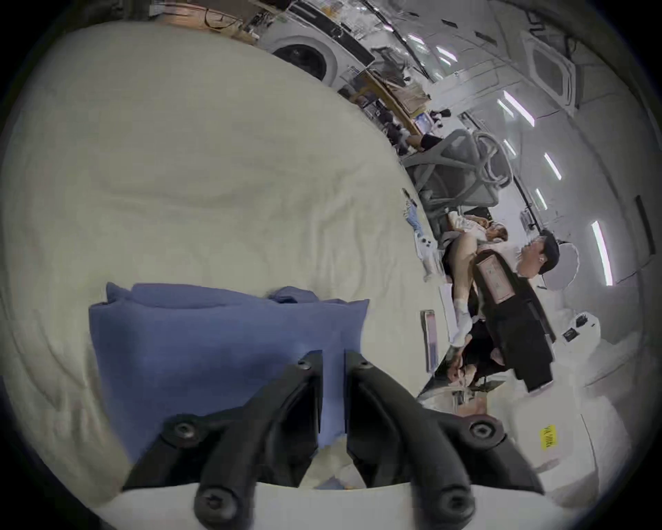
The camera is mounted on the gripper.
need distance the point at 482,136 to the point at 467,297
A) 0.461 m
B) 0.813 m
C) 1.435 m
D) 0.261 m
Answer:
B
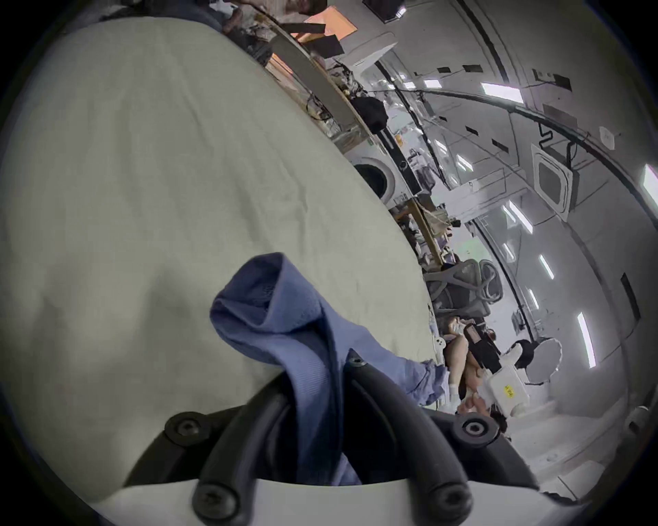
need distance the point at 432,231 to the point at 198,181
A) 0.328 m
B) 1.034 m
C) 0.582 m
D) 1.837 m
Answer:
D
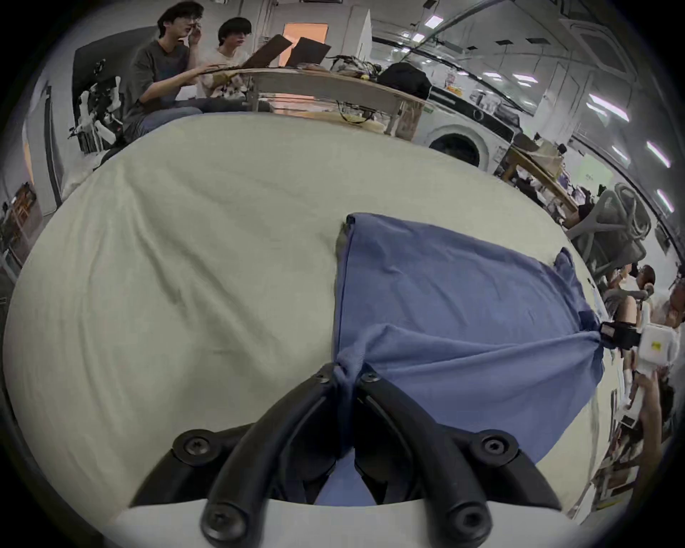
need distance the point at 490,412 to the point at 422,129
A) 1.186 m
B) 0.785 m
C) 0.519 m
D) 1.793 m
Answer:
A
